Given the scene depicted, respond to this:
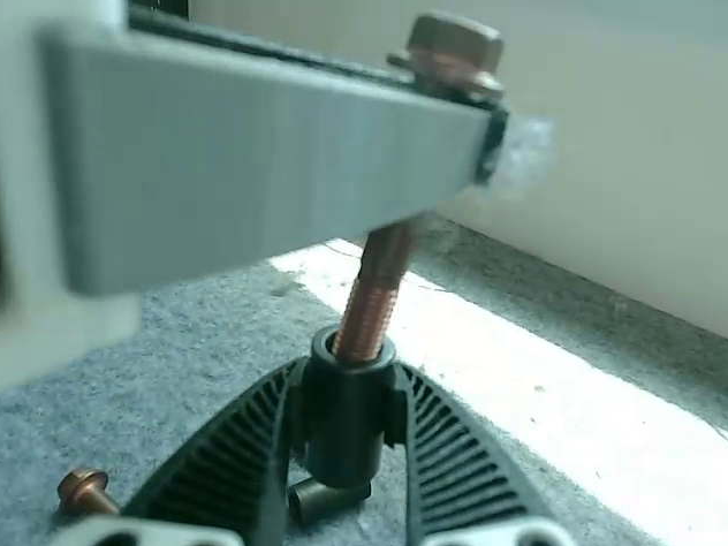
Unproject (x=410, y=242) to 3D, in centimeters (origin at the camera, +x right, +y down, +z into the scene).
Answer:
(0.9, -0.6, 10.2)

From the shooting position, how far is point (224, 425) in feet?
0.312

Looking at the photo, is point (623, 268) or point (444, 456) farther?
point (623, 268)

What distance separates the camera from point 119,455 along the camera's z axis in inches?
9.76

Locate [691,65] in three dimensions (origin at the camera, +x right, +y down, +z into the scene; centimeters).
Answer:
(23.3, -14.8, 36.5)

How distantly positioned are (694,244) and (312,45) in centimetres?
43.0

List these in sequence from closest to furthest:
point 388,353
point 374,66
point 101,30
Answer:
point 101,30 → point 388,353 → point 374,66

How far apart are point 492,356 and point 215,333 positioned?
0.182 meters

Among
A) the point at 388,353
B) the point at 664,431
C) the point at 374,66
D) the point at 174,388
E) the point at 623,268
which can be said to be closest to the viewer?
the point at 388,353

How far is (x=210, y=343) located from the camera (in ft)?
1.060

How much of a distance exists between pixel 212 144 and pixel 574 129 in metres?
0.441

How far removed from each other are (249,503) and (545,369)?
0.303 m

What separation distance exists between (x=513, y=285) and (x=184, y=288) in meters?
0.261

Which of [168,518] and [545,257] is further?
[545,257]

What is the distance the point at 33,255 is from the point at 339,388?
69 millimetres

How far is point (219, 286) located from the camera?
37.7cm

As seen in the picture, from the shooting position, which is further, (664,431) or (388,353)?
(664,431)

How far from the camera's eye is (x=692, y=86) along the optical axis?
14.54 inches

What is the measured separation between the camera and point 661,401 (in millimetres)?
334

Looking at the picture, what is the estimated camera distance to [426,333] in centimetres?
36.2

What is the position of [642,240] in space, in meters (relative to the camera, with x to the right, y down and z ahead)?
(0.231, -0.027, 0.429)

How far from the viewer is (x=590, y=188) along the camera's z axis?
1.447 ft

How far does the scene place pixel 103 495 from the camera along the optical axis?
0.218 m
